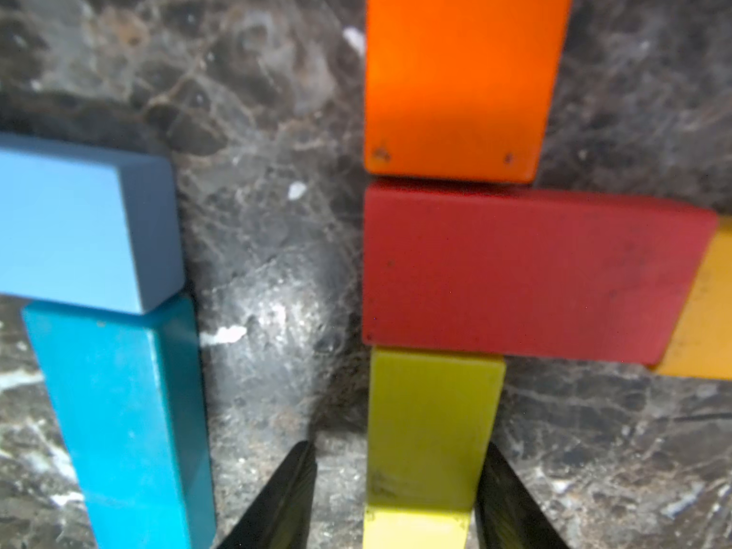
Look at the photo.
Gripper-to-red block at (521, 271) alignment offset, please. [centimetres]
Right: 2.4 centimeters; up: 6.0 centimeters.
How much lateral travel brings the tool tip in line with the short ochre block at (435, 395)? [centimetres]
Right: 0.9 centimeters.
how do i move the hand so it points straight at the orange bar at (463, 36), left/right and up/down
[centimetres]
Right: 1.0 centimeters; up: 9.5 centimeters.
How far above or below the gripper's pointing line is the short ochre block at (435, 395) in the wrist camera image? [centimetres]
Up: 3.2 centimeters.
